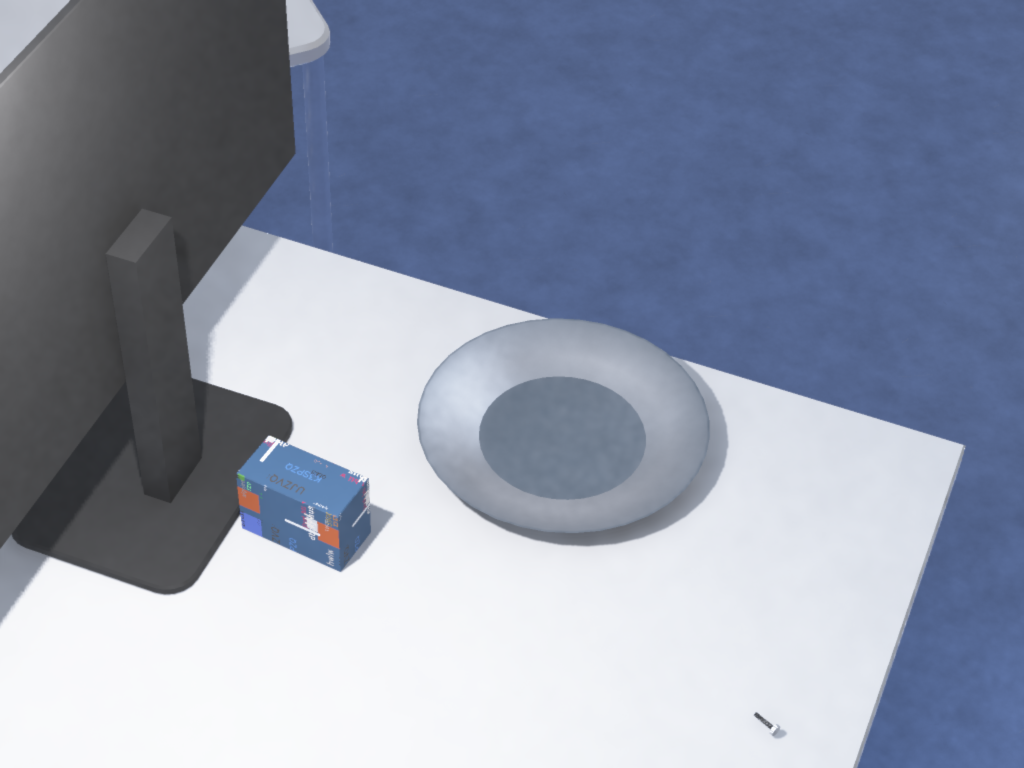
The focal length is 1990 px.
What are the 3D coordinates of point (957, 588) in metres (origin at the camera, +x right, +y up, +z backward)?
(0.569, -0.261, -2.536)

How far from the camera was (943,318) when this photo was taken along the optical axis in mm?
2883

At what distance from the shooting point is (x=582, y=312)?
287.1cm

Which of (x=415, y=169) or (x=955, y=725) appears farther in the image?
(x=415, y=169)

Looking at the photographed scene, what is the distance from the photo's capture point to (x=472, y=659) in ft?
5.113

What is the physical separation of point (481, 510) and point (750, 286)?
4.470ft

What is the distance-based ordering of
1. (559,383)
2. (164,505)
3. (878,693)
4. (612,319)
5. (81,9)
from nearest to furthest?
(81,9) < (878,693) < (164,505) < (559,383) < (612,319)

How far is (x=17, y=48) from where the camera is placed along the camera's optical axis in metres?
2.513

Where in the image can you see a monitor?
(113, 271)

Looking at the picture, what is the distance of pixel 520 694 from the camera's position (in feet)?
5.041

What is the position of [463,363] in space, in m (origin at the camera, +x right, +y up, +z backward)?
(-0.043, 0.018, -1.758)

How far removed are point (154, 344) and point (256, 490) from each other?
0.152 m

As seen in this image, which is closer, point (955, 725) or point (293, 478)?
point (293, 478)

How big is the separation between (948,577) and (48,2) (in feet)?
4.534

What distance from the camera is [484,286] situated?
2.903 metres

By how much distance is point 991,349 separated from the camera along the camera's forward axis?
284.1cm

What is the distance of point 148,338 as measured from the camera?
1.513 m

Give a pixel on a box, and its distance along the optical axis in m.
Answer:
(304, 503), 1.575 m

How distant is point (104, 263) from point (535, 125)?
1765 mm
